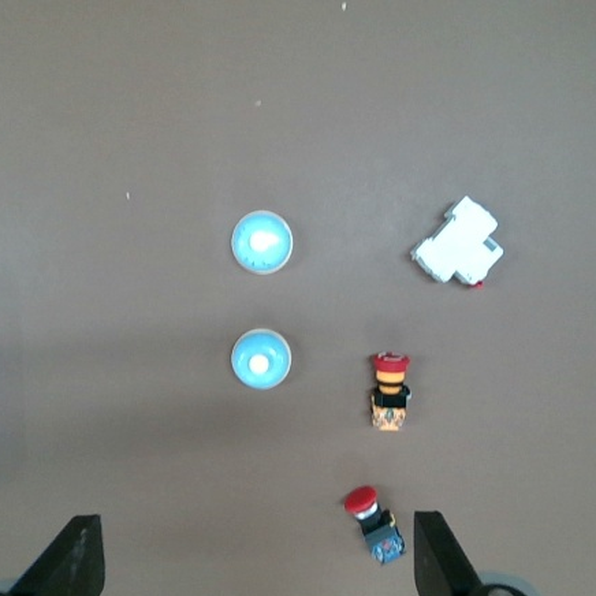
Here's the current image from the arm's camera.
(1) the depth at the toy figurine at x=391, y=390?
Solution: 548 millimeters
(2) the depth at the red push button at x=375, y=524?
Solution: 570 millimeters
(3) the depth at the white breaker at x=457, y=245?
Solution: 522 millimeters
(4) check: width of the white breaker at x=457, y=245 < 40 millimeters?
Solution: no
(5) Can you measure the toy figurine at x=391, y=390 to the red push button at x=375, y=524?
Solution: 150 millimeters
